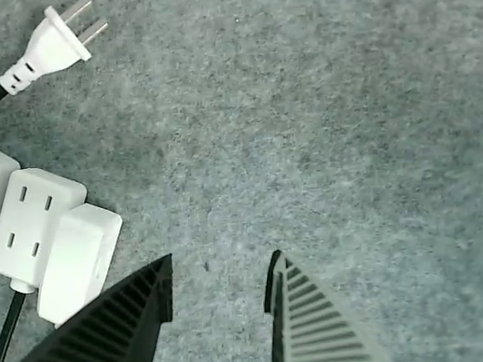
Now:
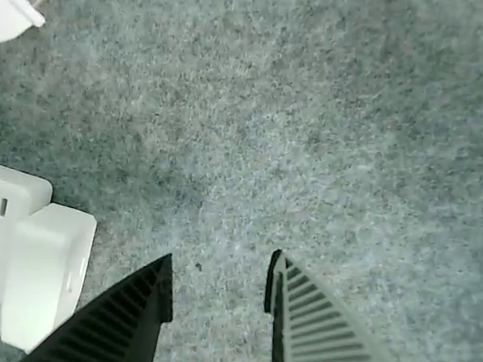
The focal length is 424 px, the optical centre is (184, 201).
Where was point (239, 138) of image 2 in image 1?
[243, 156]
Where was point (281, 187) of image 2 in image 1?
[277, 198]
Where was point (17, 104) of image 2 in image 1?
[62, 121]
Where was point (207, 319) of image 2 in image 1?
[212, 309]
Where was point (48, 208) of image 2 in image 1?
[82, 207]
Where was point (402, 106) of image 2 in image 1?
[377, 134]
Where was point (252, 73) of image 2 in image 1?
[255, 103]
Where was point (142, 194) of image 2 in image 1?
[161, 199]
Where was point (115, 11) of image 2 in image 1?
[147, 51]
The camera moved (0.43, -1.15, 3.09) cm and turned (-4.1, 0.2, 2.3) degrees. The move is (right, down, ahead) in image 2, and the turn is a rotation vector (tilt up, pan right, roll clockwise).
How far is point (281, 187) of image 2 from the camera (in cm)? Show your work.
In image 1: (277, 198)
Lens distortion: small
With the camera's turn undone = (277, 198) rotated by (4.1, -0.2, -2.3) degrees = (275, 164)
Parallax in y = 164 - 187 = -23 px
Pixels from centre = 164 - 201 = -37 px
Depth = (focal length * move down - pixels from centre * move ahead) / parallax = (424 * (-1.15) - (-37) * 3.09) / (-23) = (-487.6 - (-114.33)) / (-23) = -373.27 / (-23) = 16.2 cm
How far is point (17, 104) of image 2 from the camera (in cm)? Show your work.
In image 1: (62, 121)
Lens distortion: small
With the camera's turn undone = (62, 121) rotated by (4.1, -0.2, -2.3) degrees = (55, 94)
Parallax in x = 55 - 17 = 38 px
Pixels from centre = 55 - 184 = -129 px
Depth = (focal length * move right - pixels from centre * move ahead) / parallax = (424 * 0.43 - (-129) * 3.09) / 38 = (182.32 - (-398.61)) / 38 = 580.93 / 38 = 15.3 cm
